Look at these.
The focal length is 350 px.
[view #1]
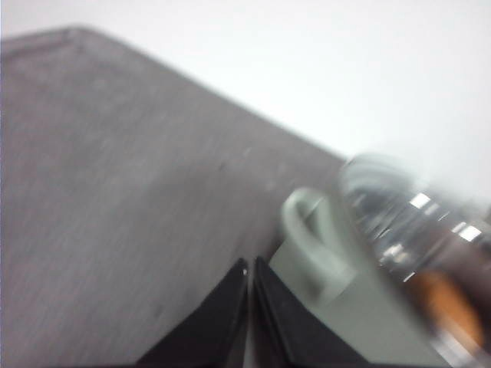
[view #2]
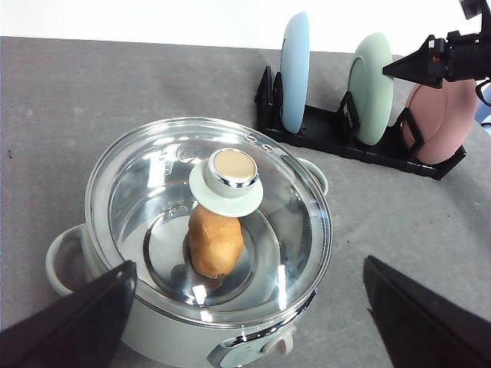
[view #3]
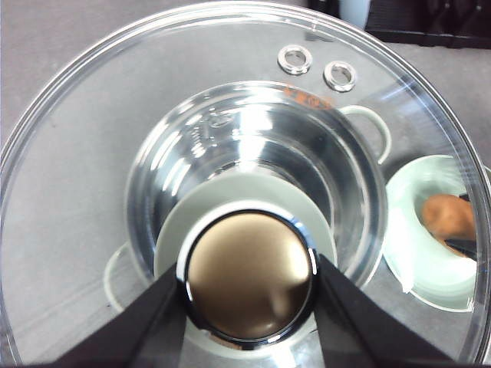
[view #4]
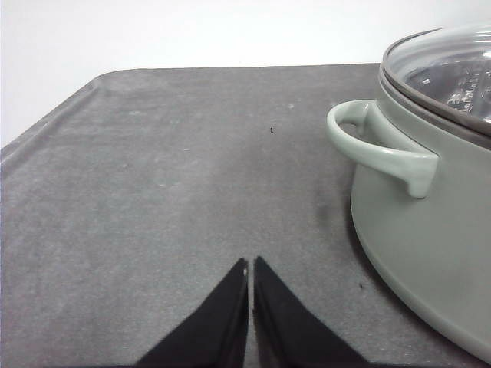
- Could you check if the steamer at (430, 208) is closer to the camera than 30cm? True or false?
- true
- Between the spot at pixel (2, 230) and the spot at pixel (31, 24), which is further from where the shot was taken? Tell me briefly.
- The spot at pixel (31, 24).
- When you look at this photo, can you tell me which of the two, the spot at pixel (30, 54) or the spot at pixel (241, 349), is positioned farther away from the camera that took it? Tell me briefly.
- That's the spot at pixel (30, 54).
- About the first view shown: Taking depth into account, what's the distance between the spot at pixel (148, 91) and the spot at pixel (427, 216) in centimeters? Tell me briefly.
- Best guess: 46.3cm.
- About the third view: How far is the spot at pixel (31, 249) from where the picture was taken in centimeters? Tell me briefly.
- Close to 42.7cm.
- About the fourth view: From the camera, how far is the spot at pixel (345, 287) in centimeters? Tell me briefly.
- Its depth is about 25.8cm.
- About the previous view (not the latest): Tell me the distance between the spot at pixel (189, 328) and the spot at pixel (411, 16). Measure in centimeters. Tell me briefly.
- Roughly 58.7cm.
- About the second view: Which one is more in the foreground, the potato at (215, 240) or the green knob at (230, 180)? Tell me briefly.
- The green knob is closer.
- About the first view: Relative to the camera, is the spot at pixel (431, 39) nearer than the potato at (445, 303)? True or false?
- false
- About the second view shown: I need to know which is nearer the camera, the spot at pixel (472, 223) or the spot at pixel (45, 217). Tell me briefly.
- The spot at pixel (45, 217), by the look of it.
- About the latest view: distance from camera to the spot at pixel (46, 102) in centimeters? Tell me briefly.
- About 75.5cm from the camera.
